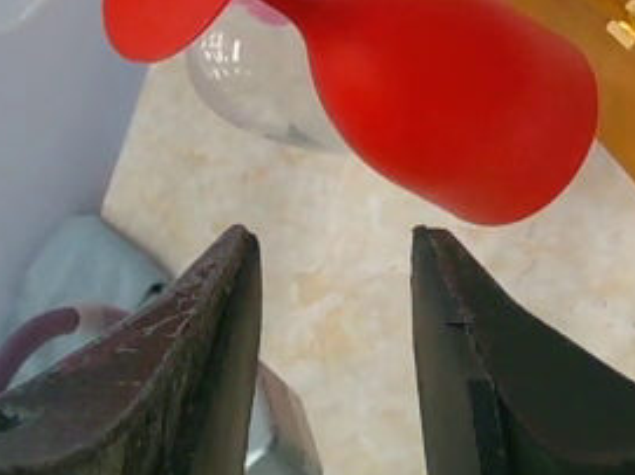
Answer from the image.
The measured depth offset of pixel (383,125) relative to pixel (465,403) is 21.5 cm.
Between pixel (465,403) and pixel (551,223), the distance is 47.9 cm.
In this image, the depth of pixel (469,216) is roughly 35.0 cm.
